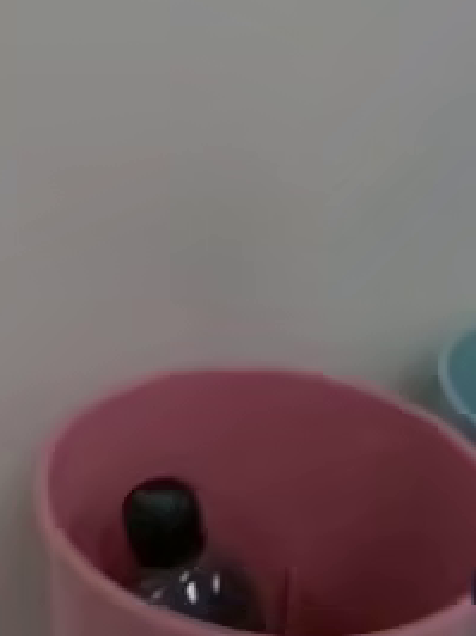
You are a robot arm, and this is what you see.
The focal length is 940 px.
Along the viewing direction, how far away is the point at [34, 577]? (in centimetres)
42.5 centimetres.
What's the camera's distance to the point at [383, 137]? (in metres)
0.414 metres.
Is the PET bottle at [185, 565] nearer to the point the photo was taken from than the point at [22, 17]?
No.
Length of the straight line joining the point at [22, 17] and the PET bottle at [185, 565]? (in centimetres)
22.0 centimetres.
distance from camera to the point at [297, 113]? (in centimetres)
39.2 centimetres.
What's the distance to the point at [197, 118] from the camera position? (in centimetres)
37.2 centimetres.
